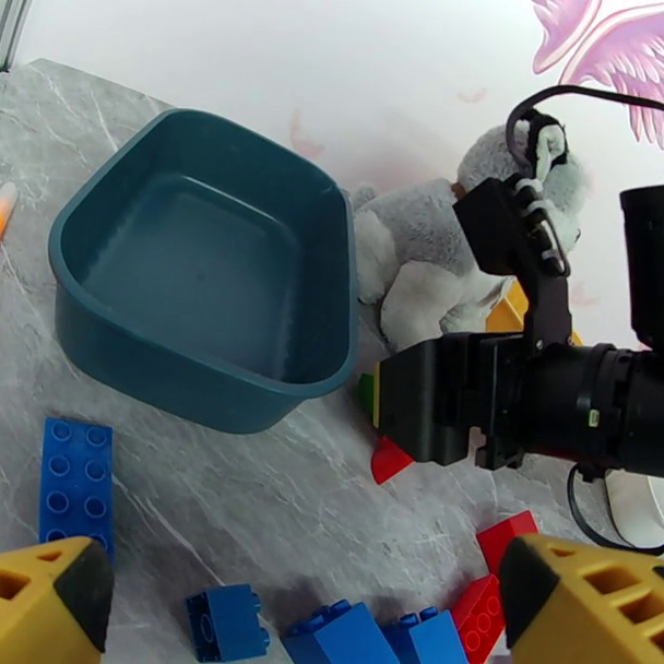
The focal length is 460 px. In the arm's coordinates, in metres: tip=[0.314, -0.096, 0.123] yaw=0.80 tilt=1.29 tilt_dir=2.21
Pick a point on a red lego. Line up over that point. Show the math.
Red lego: pixel (498, 535)
Where the gripper would land: (174, 620)
Offset right in the image: about 0.205 m
Offset up in the image: about 0.068 m
Image right, in the arm's axes = (cos(yaw), sin(yaw)) = (cos(0.80), sin(0.80)) = (0.697, 0.717)
Image up, in the arm's axes = (-sin(yaw), cos(yaw)) = (-0.717, 0.697)
Move = offset right * image right + offset up * image up = 0.205 * (0.697, 0.717) + 0.068 * (-0.717, 0.697) = (0.094, 0.194) m
New position = tip + move = (0.314, -0.096) + (0.094, 0.194) = (0.408, 0.098) m
Distance to move = sqrt(0.094^2 + 0.194^2) = 0.216 m
Already lined up (within 0.02 m)? 0.216 >= 0.02, so no
